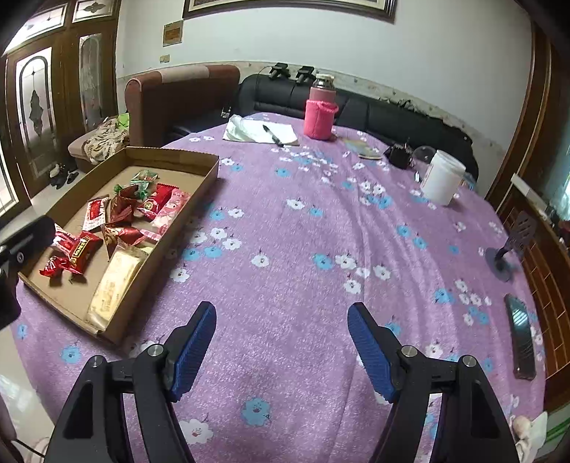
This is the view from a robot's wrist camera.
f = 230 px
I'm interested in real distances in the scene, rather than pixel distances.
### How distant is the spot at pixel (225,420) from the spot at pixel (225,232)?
203 mm

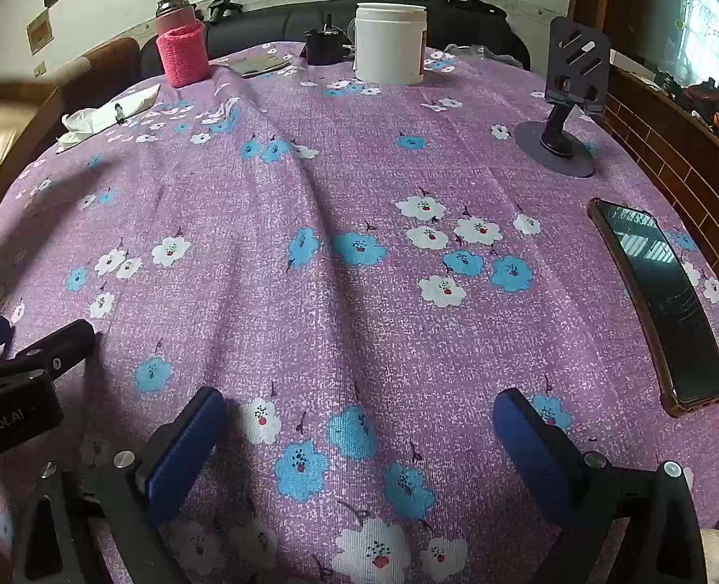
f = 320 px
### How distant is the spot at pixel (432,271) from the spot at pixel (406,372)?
53 mm

